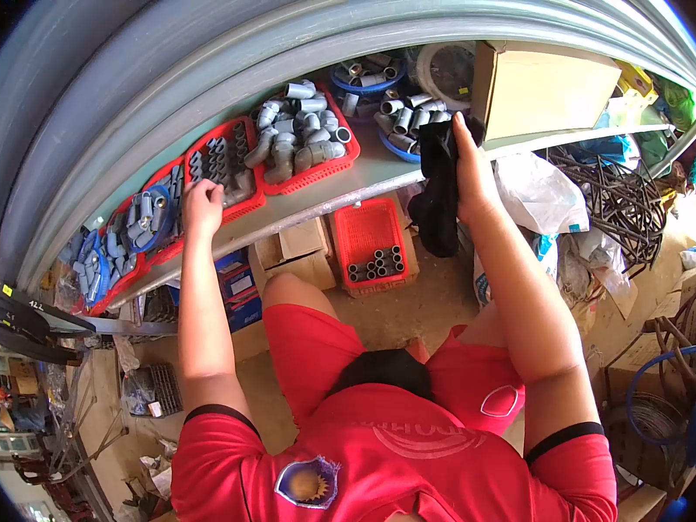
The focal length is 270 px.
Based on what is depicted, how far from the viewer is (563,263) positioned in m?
0.90

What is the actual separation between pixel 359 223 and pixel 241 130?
1.699 ft

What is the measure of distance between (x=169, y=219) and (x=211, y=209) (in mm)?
215

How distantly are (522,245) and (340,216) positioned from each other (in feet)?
2.30

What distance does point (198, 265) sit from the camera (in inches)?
15.34

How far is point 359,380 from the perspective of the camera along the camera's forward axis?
18.94 inches

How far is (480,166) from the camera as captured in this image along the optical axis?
0.28 m

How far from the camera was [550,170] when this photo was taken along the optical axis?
1.998ft

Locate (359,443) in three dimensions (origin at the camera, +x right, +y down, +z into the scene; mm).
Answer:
(12, 201, 245)

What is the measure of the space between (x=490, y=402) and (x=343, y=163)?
510 mm

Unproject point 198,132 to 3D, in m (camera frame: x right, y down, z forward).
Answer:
(-0.412, -0.357, 0.593)

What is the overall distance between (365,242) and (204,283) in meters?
0.62

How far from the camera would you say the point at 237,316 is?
2.975 ft

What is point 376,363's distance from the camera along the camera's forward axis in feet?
1.66

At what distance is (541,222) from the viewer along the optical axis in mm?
644

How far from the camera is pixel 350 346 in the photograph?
54.2 centimetres

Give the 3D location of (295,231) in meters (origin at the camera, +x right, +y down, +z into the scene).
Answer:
(-0.178, -0.099, 0.888)

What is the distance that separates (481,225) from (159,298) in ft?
3.62
